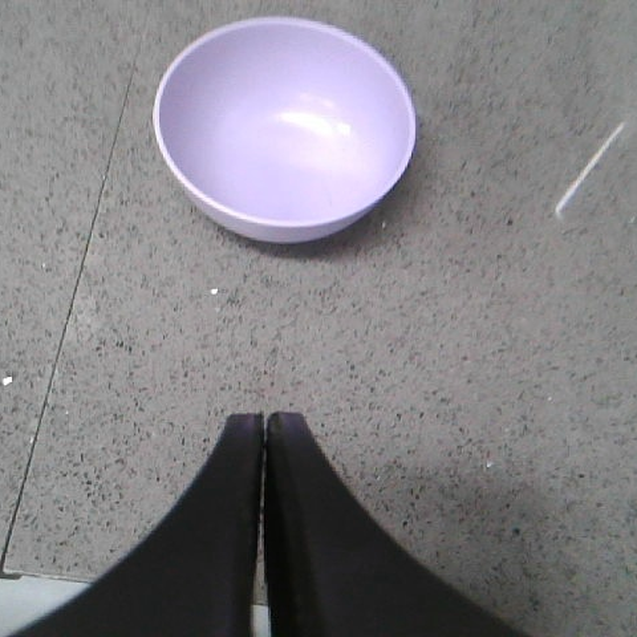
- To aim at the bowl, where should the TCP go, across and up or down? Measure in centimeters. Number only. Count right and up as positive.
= [+1.3, +2.5]
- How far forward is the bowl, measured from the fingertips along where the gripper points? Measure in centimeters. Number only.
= 29.7
